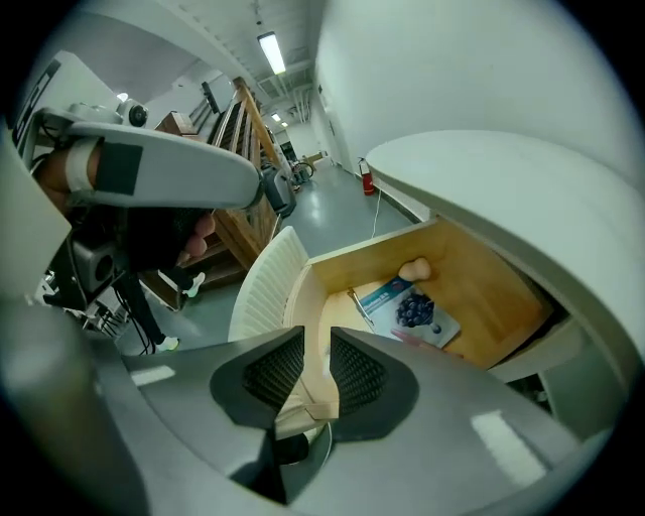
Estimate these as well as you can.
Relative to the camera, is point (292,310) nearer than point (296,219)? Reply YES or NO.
YES.

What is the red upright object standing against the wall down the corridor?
It is a fire extinguisher.

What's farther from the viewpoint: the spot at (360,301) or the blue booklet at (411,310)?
The spot at (360,301).

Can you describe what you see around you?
I'm looking at an open drawer under a white, rounded tabletop, with a few items inside it. Beyond it, a corridor with a grey floor and white walls runs into the distance under ceiling lights. On the left, someone's hand is by a piece of equipment, near some wooden framing.

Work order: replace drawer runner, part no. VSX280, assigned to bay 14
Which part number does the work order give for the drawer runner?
The part number is VSX280.

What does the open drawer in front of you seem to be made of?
Light-coloured wood

